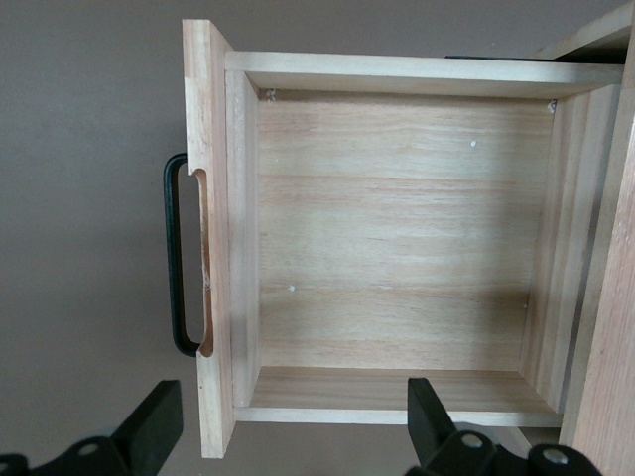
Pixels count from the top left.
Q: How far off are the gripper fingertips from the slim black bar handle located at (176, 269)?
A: 7.2in
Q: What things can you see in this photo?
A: Wooden drawer, black handle, black gripper fingers, grey surface
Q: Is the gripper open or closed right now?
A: The gripper is open, with its two fingers spread apart.
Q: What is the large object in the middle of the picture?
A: An empty, open wooden drawer
